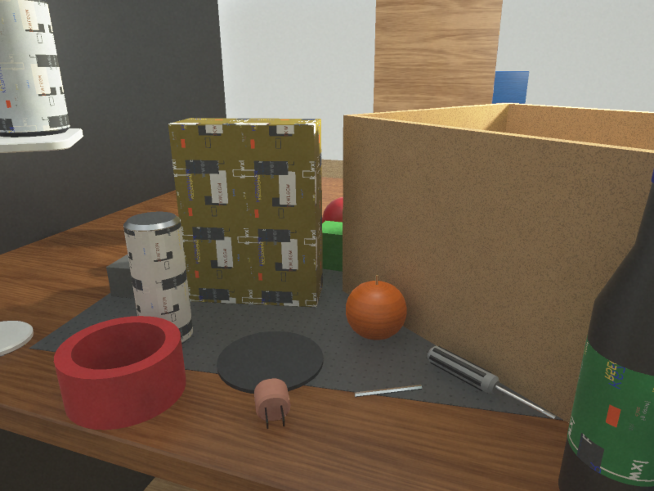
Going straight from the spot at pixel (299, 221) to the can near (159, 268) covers 6.4 in.
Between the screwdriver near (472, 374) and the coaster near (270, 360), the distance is 7.5 in.
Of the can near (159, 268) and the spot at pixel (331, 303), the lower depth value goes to the can near (159, 268).
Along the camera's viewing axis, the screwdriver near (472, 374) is 17.2 in out.
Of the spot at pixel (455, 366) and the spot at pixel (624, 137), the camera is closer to the spot at pixel (455, 366).
